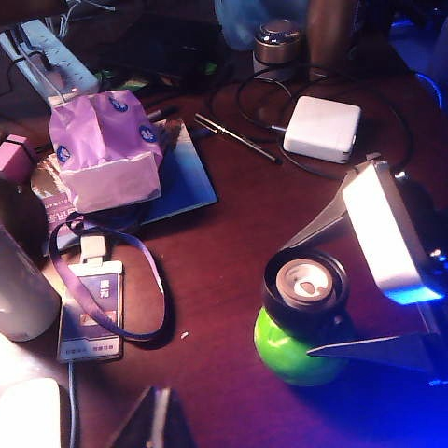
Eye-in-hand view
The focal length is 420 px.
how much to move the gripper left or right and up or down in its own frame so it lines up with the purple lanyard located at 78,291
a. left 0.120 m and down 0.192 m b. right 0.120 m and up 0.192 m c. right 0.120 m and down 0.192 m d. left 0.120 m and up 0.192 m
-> a
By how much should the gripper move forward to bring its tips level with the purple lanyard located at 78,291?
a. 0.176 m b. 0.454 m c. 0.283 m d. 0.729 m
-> c
